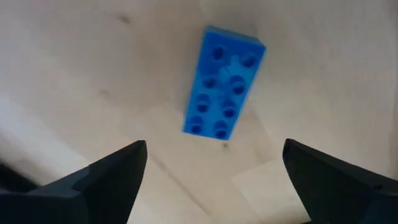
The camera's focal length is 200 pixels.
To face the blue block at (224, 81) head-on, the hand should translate 0.4 cm to the right and 3.3 cm up.
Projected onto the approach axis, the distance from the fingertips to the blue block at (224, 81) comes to 2.1 cm.
